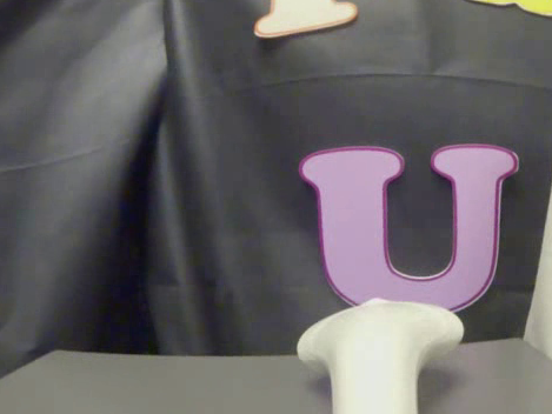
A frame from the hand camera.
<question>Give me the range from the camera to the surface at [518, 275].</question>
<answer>49.1 cm.</answer>
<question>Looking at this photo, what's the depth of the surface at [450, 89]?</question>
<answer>54.1 cm.</answer>
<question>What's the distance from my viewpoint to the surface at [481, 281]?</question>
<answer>50.0 cm.</answer>
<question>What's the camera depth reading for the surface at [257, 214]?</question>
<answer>62.4 cm.</answer>
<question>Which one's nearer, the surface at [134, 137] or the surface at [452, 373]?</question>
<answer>The surface at [452, 373].</answer>
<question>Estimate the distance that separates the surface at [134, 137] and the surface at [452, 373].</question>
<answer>51.2 cm.</answer>
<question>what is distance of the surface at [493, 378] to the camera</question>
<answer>21.4 cm.</answer>
